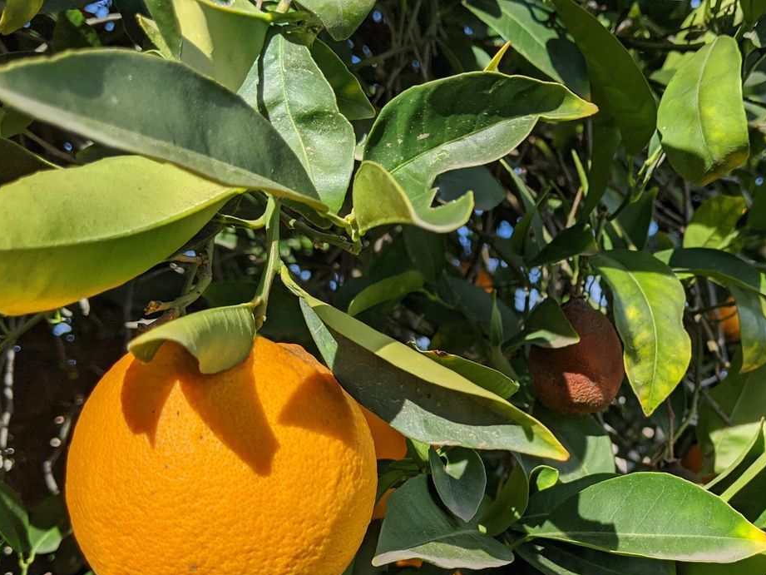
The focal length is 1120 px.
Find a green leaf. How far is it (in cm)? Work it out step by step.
Pixel: (418, 388)
Endpoints: (282, 277), (563, 458)
Span in pixels = √((563 - 282)² + (458 - 277)²) = 334 px
Physical span ≈ 8.5 cm
Distance = focal length · physical span / span in pixels = 1120 · 8.5 / 334 = 28.5 cm
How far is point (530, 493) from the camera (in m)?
0.37
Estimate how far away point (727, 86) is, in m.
0.36
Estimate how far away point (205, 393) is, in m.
0.28
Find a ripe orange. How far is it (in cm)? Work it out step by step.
Pixel: (220, 486)
Endpoints: (67, 501), (376, 471)
Span in pixels = √((376 - 67)² + (501 - 471)²) = 310 px
Physical span ≈ 8.0 cm
Distance = focal length · physical span / span in pixels = 1120 · 8.0 / 310 = 28.9 cm
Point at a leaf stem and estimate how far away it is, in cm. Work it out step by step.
Pixel: (269, 260)
Endpoints: (258, 329), (276, 200)
Span in pixels = √((276 - 258)² + (329 - 200)²) = 130 px
Physical span ≈ 3.5 cm
Distance = focal length · physical span / span in pixels = 1120 · 3.5 / 130 = 30.2 cm
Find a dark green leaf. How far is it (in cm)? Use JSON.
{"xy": [654, 521], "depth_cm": 33.2}
